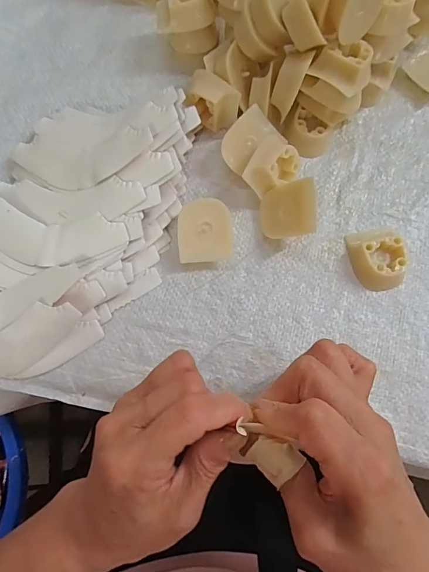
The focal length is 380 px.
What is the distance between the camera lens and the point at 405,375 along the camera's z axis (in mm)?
269

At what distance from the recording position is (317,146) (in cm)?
30.3

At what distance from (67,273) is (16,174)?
0.10 meters

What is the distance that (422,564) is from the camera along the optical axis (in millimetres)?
172

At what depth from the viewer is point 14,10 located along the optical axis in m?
0.33

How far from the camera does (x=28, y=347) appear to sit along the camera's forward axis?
10.22 inches

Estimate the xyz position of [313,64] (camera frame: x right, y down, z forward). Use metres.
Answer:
(0.070, -0.157, 0.268)

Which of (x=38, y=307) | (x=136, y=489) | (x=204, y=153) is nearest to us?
(x=136, y=489)

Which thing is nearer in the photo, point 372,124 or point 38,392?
point 38,392

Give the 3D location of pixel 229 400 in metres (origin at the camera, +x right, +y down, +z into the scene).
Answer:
(0.007, 0.055, 0.181)

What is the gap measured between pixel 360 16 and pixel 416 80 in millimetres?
95

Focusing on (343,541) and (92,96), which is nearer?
(343,541)

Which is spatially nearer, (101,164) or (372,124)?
(101,164)

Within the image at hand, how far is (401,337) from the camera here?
0.28 metres

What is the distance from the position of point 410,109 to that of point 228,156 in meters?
0.17

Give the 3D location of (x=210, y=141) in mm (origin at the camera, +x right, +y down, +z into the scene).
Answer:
(-4, -119, 311)

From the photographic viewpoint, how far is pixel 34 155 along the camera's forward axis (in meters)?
0.29

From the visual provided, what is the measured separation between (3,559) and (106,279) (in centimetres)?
16.7

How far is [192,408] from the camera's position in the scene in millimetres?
167

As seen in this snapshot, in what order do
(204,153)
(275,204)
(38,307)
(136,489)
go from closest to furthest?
(136,489)
(38,307)
(275,204)
(204,153)

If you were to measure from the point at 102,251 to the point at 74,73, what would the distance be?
172 millimetres

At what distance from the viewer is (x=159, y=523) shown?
178 mm

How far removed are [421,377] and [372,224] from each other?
0.387 feet
